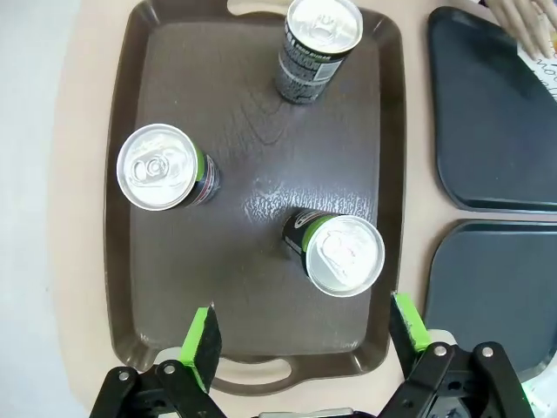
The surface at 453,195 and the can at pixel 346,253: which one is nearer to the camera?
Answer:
The can at pixel 346,253 is the nearer one.
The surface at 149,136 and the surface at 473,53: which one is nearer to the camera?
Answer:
The surface at 149,136 is the nearer one.
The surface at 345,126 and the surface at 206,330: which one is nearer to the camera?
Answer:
The surface at 206,330 is the nearer one.
